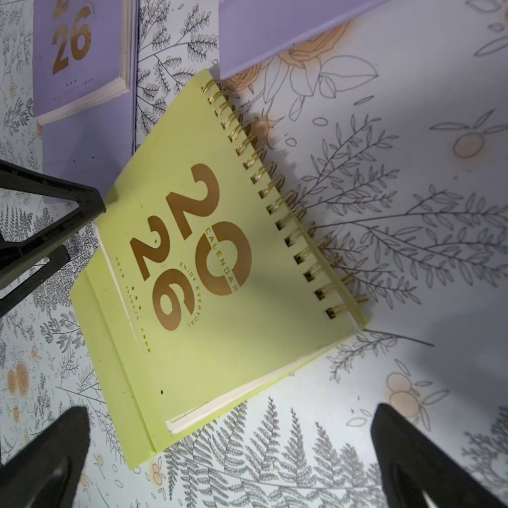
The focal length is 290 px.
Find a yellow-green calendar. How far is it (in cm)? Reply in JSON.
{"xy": [211, 298], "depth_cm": 15.9}
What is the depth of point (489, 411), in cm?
10.1
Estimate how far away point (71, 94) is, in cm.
24.6
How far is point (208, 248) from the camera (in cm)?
15.9
